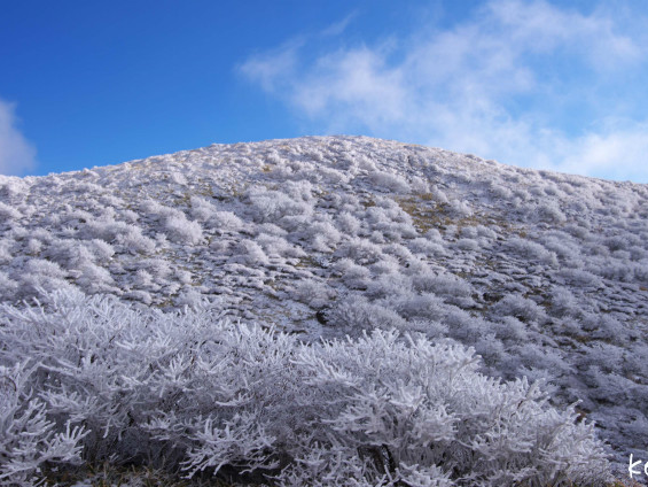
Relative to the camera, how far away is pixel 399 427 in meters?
3.33

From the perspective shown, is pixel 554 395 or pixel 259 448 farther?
pixel 554 395

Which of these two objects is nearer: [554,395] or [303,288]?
[554,395]

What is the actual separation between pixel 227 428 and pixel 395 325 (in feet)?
18.2

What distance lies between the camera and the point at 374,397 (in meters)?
3.20

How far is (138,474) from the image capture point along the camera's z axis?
3680 millimetres

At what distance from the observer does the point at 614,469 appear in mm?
4756

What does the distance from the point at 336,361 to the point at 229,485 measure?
150cm

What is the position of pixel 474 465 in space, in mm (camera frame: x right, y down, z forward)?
(1292, 1905, 3423)

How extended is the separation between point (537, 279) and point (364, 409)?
34.5ft

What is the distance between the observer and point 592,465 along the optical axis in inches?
143

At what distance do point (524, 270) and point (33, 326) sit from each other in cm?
1249

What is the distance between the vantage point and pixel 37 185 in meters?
18.0

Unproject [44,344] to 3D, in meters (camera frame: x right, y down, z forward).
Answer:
(-2.74, 0.98, 4.06)

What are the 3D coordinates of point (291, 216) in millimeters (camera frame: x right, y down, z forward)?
(-1196, -1016, 15225)

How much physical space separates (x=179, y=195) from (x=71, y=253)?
20.1 ft

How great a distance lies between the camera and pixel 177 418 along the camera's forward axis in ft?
12.5

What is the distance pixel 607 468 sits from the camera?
3812 mm

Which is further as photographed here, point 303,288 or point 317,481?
point 303,288

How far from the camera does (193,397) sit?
4.06m

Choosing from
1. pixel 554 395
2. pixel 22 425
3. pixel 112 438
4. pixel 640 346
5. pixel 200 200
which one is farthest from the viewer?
pixel 200 200

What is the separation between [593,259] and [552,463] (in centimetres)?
1259

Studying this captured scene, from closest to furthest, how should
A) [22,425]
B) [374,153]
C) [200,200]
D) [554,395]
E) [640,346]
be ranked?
[22,425] → [554,395] → [640,346] → [200,200] → [374,153]
